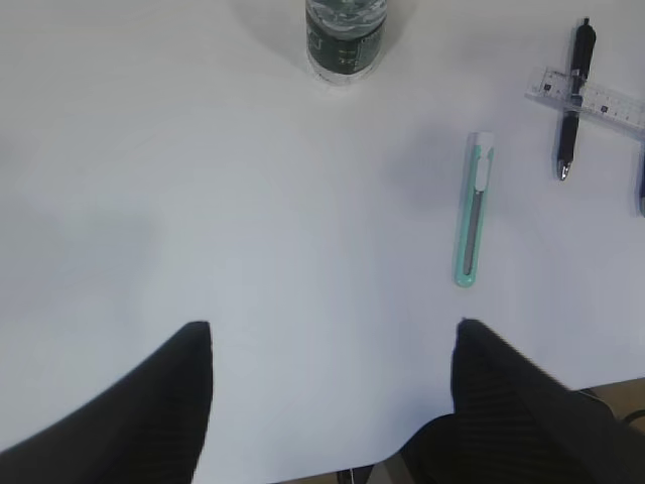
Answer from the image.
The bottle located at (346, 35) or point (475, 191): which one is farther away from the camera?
Point (475, 191).
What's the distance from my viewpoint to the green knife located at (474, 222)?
15.8 inches.
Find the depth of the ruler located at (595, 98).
16.8 inches.
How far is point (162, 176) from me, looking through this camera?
16.2 inches.
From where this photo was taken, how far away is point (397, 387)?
15.2 inches.
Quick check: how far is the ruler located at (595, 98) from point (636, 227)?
4.5 inches.
